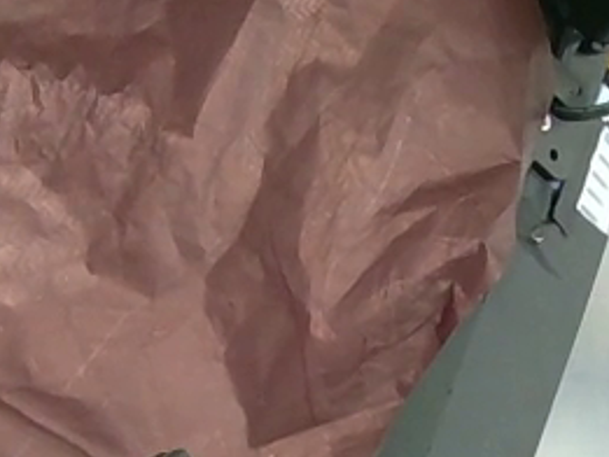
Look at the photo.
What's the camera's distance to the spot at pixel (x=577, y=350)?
46 cm

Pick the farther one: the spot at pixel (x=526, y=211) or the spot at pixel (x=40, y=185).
the spot at pixel (x=526, y=211)

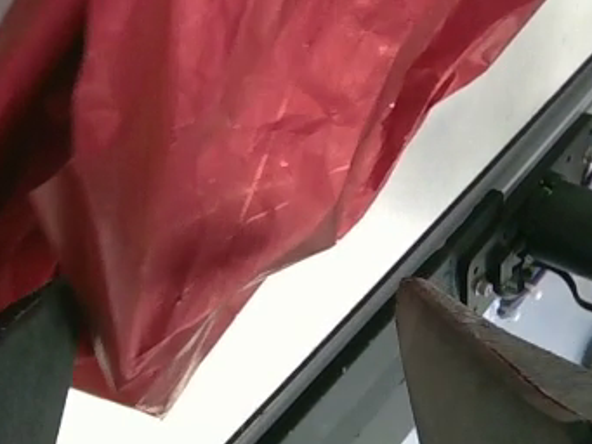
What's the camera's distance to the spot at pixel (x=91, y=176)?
12 cm

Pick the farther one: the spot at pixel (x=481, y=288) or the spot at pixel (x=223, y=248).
the spot at pixel (x=481, y=288)

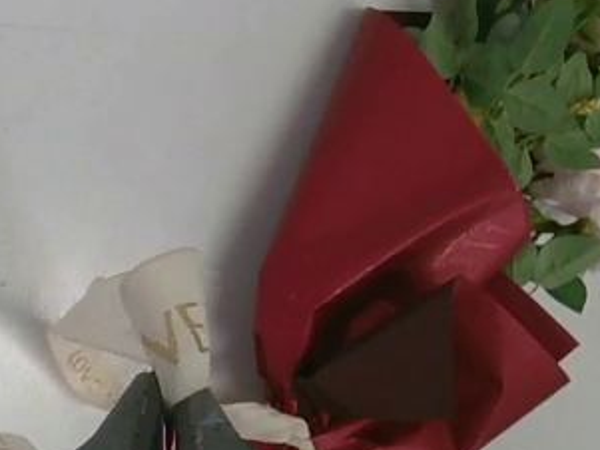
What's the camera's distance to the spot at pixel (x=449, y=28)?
57 cm

